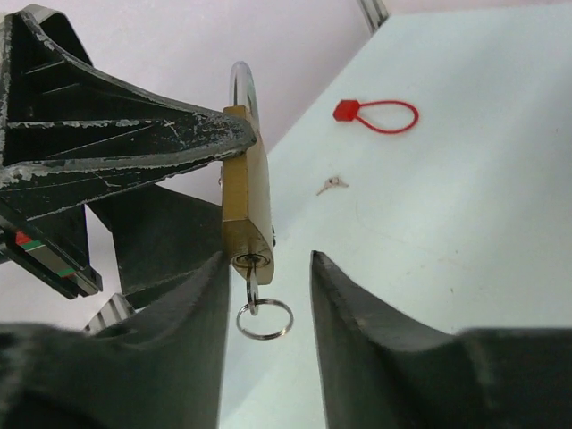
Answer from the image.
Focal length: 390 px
From this vantage point, how far off is the surface at 377,67? Roughly is fine.
=> Estimated at 26 inches.
From where the camera stands, is the surface at 299,89 or the surface at 215,338 closer?
=> The nearer one is the surface at 215,338.
the camera and the surface at 401,141 more than 9.9 inches apart? Reply YES or NO.
=> YES
depth of the surface at 256,270
Roughly is fine.
=> I'd estimate 6 inches.
Q: distance between the surface at 256,270 and the surface at 299,89? Roughly is fine.
=> 25 inches
Does the surface at 316,228 appear deeper in the image than the surface at 210,228? Reply YES or NO.
=> YES
How distant is the surface at 377,67 from the surface at 316,228? Roughly is fine.
=> Close to 13 inches.
Tell me the distance between the surface at 215,338 and the surface at 401,141. Roughly is fine.
=> About 19 inches, straight-line.
